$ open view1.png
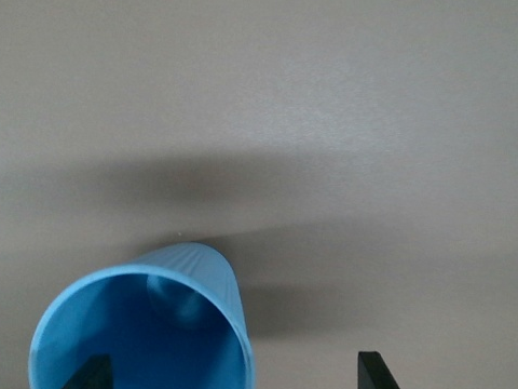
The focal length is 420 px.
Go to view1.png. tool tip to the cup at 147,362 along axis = 52 millimeters.
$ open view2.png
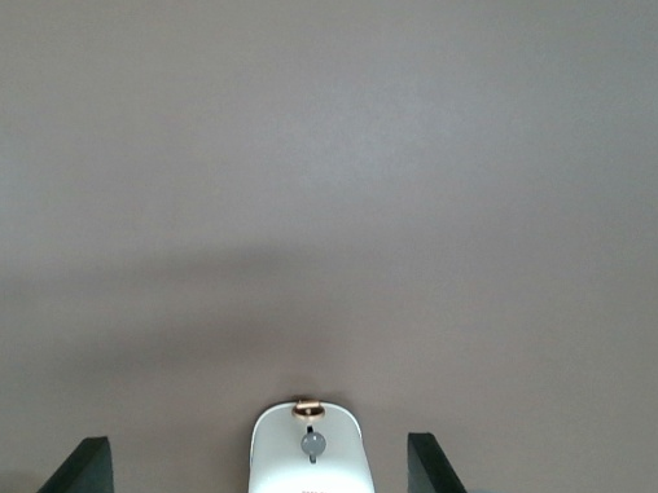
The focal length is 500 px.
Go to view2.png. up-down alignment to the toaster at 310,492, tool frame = Down 202 millimeters.
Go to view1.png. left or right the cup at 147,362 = Left.
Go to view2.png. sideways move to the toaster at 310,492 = Right 30 millimeters.
